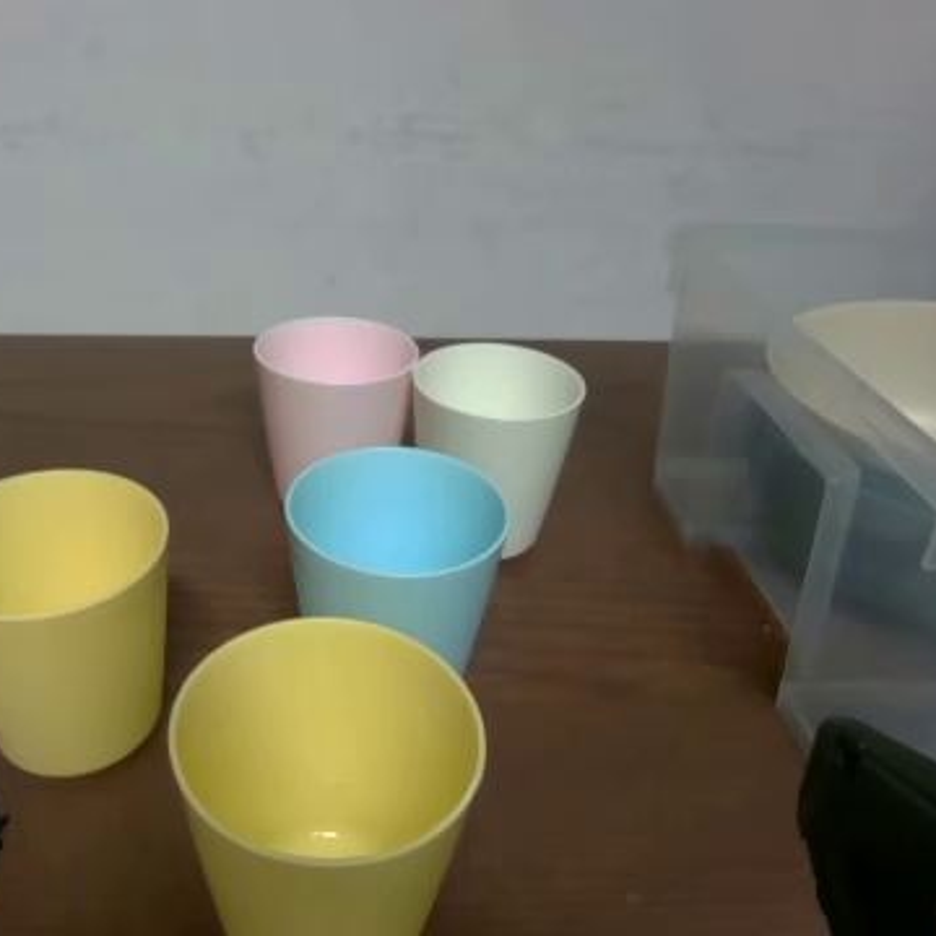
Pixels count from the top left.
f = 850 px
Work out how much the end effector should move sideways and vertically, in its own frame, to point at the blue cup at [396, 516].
0.5 centimetres to the right / 8.5 centimetres down.
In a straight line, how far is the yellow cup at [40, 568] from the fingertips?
About 23.1 centimetres.
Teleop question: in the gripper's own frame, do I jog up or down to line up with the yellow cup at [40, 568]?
Down.
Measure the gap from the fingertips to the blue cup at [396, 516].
About 22.8 centimetres.
